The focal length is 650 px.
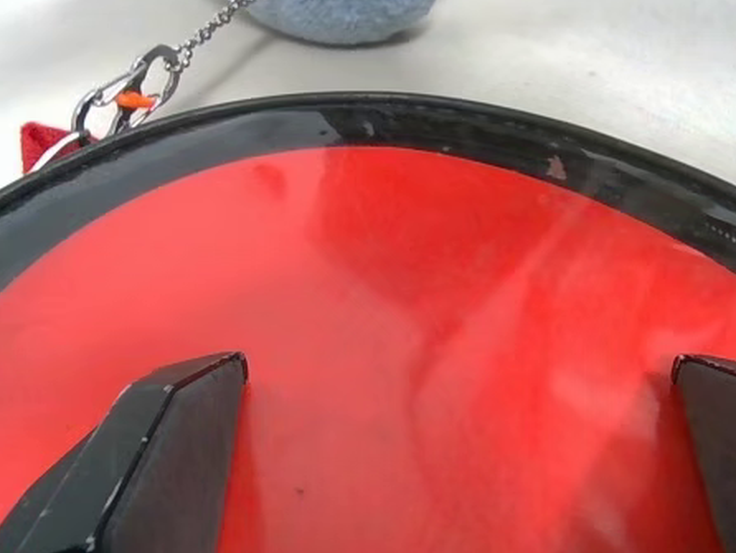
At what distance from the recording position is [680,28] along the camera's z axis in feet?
0.726

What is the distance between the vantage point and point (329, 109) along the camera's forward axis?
0.509 ft

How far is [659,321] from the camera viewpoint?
0.116 metres

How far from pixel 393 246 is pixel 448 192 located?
2.0 cm

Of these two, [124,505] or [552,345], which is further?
[552,345]

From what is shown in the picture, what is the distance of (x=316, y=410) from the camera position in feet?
0.345

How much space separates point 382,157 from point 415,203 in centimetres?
1.6

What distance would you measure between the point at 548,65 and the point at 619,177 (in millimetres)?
80

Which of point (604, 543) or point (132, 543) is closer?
point (132, 543)

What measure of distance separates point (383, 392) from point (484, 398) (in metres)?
0.017

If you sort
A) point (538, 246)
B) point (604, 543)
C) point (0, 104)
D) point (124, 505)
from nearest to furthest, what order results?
point (124, 505), point (604, 543), point (538, 246), point (0, 104)

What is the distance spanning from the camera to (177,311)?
0.119 meters

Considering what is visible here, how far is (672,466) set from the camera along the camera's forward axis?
0.097 meters

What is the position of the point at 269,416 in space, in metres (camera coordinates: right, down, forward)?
(-0.016, 0.023, 0.105)

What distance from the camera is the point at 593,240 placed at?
0.426 ft

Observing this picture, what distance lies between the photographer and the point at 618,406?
0.342 ft

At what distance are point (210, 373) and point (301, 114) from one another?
81 mm

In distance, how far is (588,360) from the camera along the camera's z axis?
11.0 cm

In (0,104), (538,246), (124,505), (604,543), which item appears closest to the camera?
(124,505)

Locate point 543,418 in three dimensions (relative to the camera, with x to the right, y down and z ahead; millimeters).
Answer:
(28, 23, 103)

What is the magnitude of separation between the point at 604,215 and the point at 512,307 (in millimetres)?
33

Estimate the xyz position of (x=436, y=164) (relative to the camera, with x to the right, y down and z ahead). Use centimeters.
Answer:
(1.5, -2.5, 14.6)
